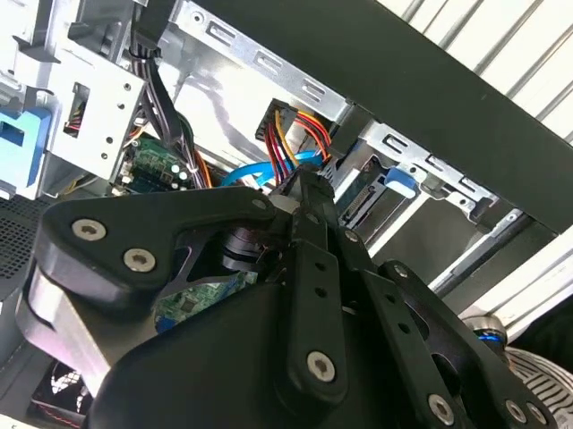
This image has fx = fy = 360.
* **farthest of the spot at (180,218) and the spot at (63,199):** spot at (63,199)
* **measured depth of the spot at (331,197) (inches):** 6
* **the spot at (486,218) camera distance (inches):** 7
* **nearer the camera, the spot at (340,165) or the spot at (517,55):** spot at (340,165)
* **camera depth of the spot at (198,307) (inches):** 18
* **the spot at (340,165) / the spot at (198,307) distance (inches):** 12
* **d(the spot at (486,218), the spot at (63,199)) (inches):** 15
